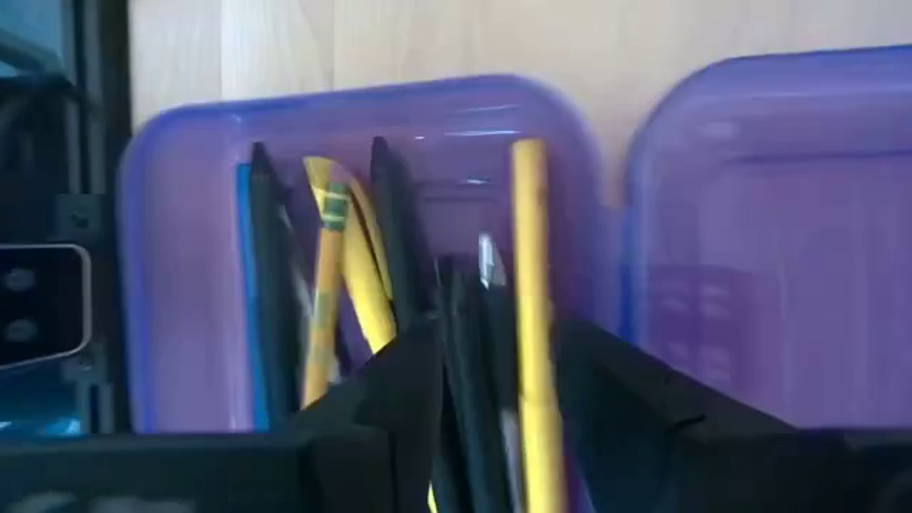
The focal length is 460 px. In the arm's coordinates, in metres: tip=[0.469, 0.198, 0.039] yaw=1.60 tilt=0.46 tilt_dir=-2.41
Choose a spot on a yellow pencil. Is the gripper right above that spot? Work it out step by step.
Yellow pencil: at (530, 285)
Going straight down, the gripper lands at: (517, 320)
Error right in the picture: about 0.003 m
Error up in the picture: about 0.011 m
Picture right, in the arm's axes = (cos(yaw), sin(yaw)) = (cos(1.60), sin(1.60)) = (-0.029, 1.000)
Picture up, in the arm's axes = (-sin(yaw), cos(yaw)) = (-1.000, -0.029)
Move = error right * picture right + error up * picture up = 0.003 * (-0.029, 1.000) + 0.011 * (-1.000, -0.029) = (-0.011, 0.003) m
Target = tip + move = (0.469, 0.198) + (-0.011, 0.003) = (0.458, 0.201) m
Distance to move = sqrt((-0.011)^2 + 0.003^2) = 0.011 m
Lined up (within 0.02 m)? 0.011 < 0.02, so yes
